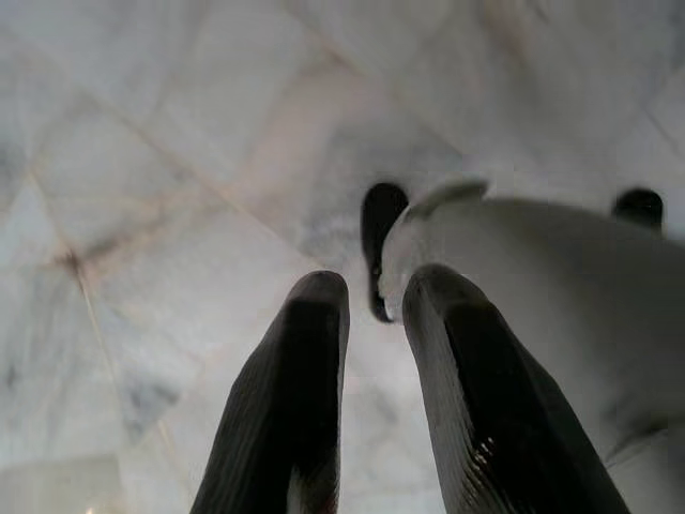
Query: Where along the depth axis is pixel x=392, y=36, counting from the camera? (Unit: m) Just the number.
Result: 0.593
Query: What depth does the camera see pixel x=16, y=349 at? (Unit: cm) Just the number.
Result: 68.9
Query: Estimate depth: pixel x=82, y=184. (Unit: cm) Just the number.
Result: 64.3
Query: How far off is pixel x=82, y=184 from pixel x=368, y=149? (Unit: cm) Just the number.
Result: 42.5
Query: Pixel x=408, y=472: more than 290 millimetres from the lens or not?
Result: Yes
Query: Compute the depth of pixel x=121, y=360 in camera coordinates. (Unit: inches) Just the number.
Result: 26.9
